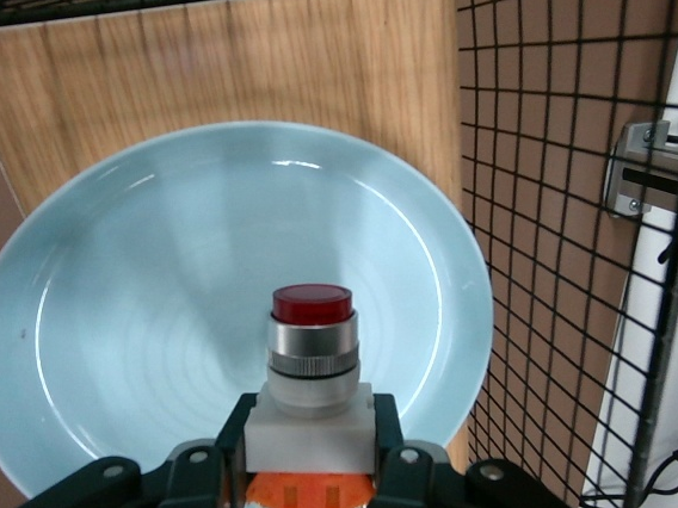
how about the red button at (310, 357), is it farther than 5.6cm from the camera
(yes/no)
Yes.

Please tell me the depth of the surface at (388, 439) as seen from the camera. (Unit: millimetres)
127mm.

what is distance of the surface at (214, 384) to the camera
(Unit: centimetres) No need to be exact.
18cm.

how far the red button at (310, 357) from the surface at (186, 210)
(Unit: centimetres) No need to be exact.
7cm.

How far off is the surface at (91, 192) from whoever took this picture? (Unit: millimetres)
134mm.

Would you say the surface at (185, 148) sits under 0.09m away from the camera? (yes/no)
No.

